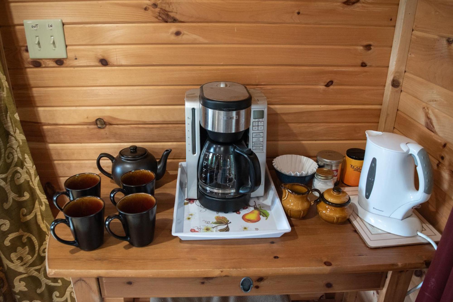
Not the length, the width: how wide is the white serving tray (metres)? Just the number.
0.30
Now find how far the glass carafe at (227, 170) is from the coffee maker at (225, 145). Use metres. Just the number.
0.07
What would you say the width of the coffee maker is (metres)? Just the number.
0.21
